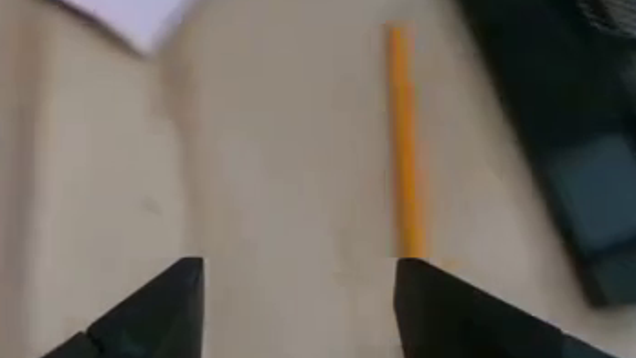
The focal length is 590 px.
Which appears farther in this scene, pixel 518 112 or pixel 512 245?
pixel 518 112

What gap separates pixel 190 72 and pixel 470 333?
14.7 centimetres

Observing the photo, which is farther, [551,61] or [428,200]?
[551,61]

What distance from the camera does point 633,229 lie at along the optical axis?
28.8 cm

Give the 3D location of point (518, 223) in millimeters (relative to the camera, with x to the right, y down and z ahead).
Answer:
(80, 18, 254)

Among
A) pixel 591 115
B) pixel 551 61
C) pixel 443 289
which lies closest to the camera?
pixel 443 289

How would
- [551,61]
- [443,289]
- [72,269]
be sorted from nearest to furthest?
[443,289], [72,269], [551,61]

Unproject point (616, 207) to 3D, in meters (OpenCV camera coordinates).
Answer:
(0.134, 0.013, 0.287)

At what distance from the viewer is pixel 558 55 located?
0.883 feet

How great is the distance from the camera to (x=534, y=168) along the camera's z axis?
0.276m

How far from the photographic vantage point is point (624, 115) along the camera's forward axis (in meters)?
0.327

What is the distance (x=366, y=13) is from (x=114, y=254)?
0.555 ft

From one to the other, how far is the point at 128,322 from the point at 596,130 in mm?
288

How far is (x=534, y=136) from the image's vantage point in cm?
27.5

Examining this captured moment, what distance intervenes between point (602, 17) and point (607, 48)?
0.144 feet

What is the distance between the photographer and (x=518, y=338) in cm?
7.6

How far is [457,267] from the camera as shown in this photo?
0.728 ft

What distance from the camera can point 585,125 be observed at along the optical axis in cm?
30.5

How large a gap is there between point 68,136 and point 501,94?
0.206 metres

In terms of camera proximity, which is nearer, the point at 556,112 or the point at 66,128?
the point at 66,128

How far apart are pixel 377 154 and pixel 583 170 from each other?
113mm

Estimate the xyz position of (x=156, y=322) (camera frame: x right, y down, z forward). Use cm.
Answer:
(-2.1, 1.9, 7.5)

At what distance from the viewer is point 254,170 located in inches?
7.63
